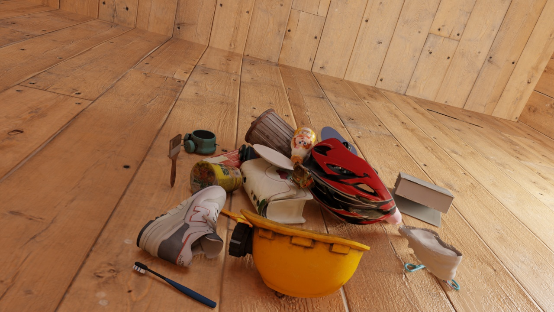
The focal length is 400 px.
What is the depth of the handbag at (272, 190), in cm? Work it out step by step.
Opposite edges: (240, 166), (312, 199)
True span across the view ≈ 20.6 cm
Apparent span = √((312 − 240)² + (199 − 166)²) = 79 px
Distance from the camera = focal length × true span ÷ apparent span = 400 × 20.6 ÷ 79 = 104.3 cm
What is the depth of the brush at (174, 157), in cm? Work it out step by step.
Opposite edges: (176, 135), (171, 187)
True span across the view ≈ 12.8 cm
Apparent span = √((176 − 171)² + (187 − 135)²) = 52 px
Distance from the camera = focal length × true span ÷ apparent span = 400 × 12.8 ÷ 52 = 98.5 cm
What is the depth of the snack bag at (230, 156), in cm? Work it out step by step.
Opposite edges: (201, 160), (259, 156)
True span across the view ≈ 17.1 cm
Apparent span = √((259 − 201)² + (160 − 156)²) = 58 px
Distance from the camera = focal length × true span ÷ apparent span = 400 × 17.1 ÷ 58 = 117.9 cm
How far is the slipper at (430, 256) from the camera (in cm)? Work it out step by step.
Opposite edges: (398, 226), (456, 273)
True span across the view ≈ 17.7 cm
Apparent span = √((456 − 398)² + (273 − 226)²) = 75 px
Distance from the camera = focal length × true span ÷ apparent span = 400 × 17.7 ÷ 75 = 94.4 cm
